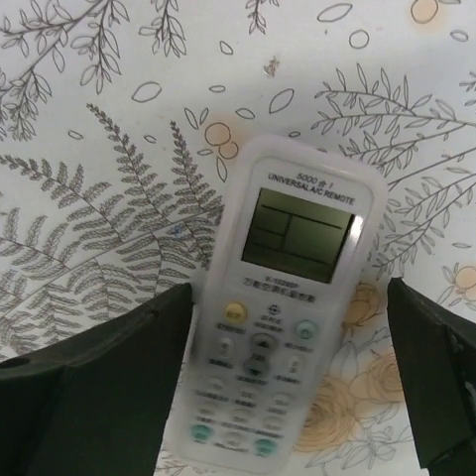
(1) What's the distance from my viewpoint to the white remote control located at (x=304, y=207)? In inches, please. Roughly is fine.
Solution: 5 in
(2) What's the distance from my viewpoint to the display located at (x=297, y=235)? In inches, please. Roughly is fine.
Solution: 5 in
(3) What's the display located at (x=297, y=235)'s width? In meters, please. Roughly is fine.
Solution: 0.03 m
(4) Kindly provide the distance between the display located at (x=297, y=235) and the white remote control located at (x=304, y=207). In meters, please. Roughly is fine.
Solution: 0.01 m
